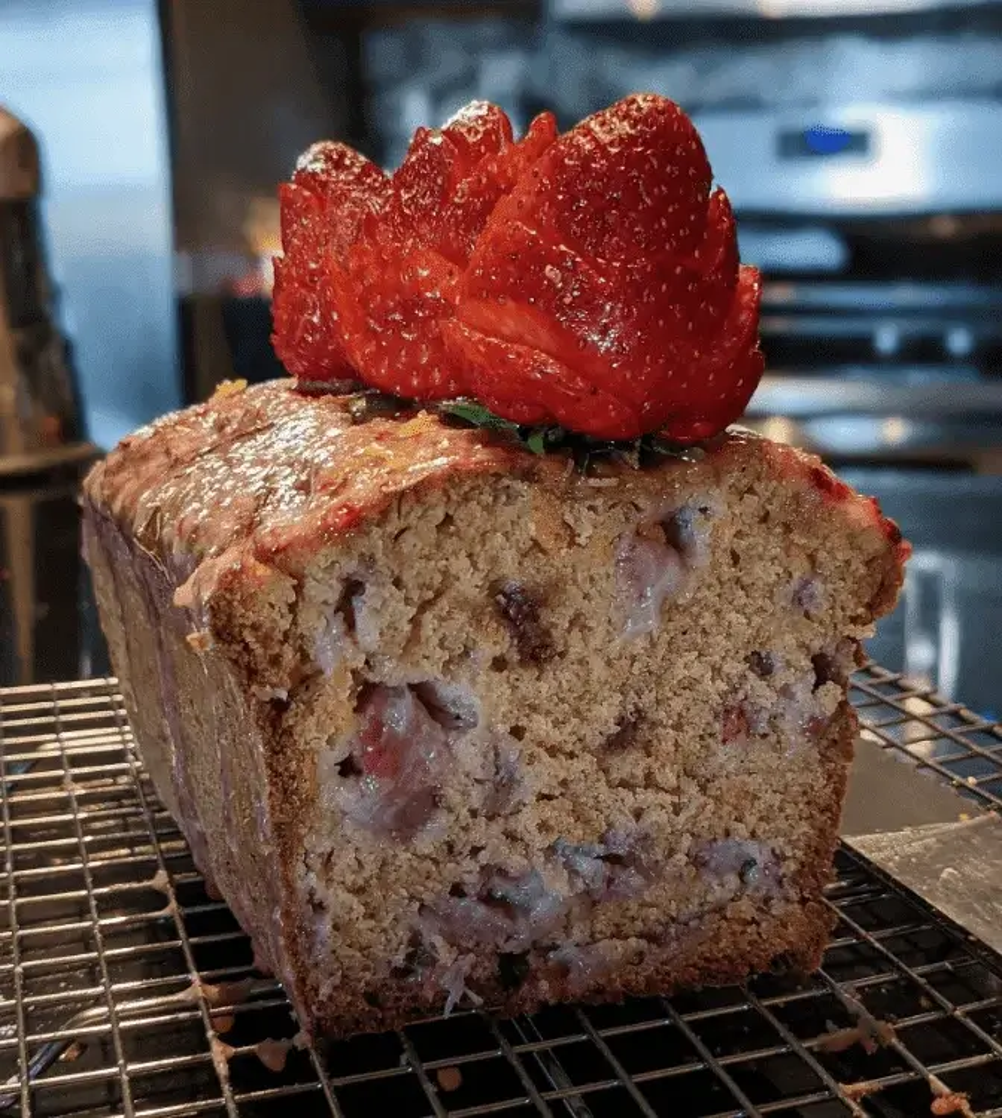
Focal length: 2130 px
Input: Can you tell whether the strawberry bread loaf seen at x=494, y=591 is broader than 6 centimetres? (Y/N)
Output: Y.
